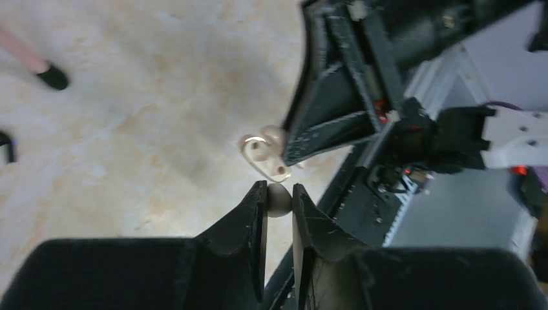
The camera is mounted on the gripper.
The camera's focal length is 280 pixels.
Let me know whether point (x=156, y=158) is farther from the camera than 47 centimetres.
no
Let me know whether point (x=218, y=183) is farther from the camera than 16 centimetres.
yes
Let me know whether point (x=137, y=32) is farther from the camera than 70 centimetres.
no
